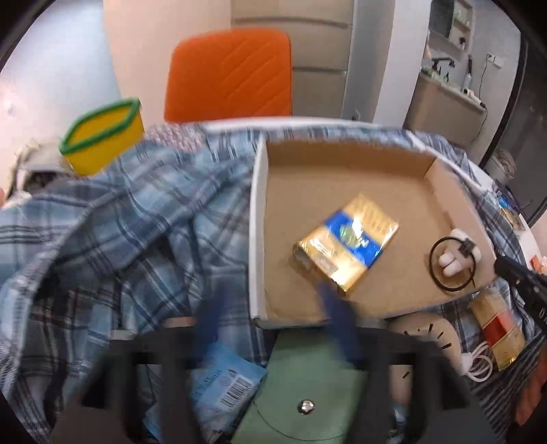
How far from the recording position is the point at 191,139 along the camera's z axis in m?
0.275

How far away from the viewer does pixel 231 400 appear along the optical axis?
84 mm

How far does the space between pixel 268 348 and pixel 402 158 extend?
26.2 centimetres

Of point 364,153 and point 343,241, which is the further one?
point 364,153

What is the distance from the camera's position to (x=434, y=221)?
7.90 inches

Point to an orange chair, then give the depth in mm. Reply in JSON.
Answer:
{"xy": [229, 73], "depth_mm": 414}

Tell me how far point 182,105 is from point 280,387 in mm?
637

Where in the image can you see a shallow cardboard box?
(258, 212)

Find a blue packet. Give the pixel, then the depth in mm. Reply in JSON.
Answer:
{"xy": [222, 386], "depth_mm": 90}

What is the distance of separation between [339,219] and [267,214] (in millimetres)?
68

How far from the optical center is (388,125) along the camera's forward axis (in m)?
1.034

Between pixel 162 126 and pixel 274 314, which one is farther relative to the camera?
pixel 162 126

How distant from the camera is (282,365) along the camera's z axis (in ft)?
0.374

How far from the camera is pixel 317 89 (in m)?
0.808

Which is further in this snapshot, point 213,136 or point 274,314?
point 213,136

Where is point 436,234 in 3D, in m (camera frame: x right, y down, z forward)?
(0.190, 0.007, 0.189)

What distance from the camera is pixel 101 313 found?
11.4 centimetres

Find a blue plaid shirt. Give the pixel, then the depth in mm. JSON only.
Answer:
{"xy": [119, 212], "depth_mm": 140}

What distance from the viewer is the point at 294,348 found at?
0.123m

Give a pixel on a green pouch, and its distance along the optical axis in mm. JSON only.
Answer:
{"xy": [307, 392], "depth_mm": 99}

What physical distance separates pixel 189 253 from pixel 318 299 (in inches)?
4.17

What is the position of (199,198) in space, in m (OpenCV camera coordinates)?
(-0.070, -0.028, 0.192)
